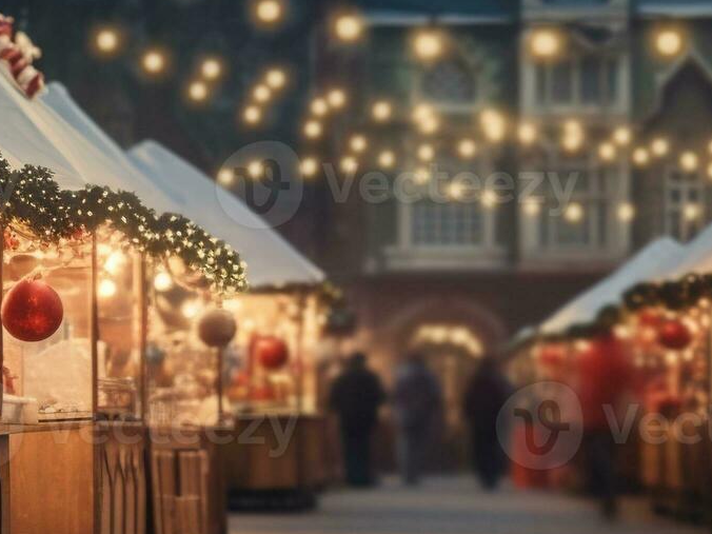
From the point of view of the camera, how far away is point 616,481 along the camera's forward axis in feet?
97.1

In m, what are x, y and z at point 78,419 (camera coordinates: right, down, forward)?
(-1.72, 0.95, 14.89)

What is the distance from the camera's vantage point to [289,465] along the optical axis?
30.0m

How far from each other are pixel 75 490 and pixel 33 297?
1590mm

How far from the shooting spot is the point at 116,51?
30831mm

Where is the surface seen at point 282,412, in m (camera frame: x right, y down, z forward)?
(-0.90, 1.79, 29.69)

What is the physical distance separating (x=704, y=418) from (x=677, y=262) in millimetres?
3205

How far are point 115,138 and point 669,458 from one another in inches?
487

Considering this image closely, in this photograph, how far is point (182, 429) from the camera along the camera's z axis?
685 inches

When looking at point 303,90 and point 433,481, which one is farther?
point 303,90

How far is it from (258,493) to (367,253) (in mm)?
24650

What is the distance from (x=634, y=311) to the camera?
27.7 metres

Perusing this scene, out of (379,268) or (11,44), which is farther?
(379,268)

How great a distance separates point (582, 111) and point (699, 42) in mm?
2966

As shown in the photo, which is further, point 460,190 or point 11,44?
point 460,190

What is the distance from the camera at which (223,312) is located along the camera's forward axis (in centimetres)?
2184

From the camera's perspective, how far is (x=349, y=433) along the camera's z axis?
3810 cm

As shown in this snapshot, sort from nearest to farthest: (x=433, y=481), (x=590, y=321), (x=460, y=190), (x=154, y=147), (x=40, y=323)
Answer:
(x=40, y=323) → (x=154, y=147) → (x=590, y=321) → (x=433, y=481) → (x=460, y=190)

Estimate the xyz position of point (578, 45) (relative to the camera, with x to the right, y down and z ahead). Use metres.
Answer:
(4.93, -4.91, 53.75)

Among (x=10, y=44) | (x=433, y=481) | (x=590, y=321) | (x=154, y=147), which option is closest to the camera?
(x=10, y=44)

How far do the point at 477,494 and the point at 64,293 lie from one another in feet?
65.2

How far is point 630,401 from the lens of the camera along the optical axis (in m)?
34.0

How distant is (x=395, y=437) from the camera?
163 feet
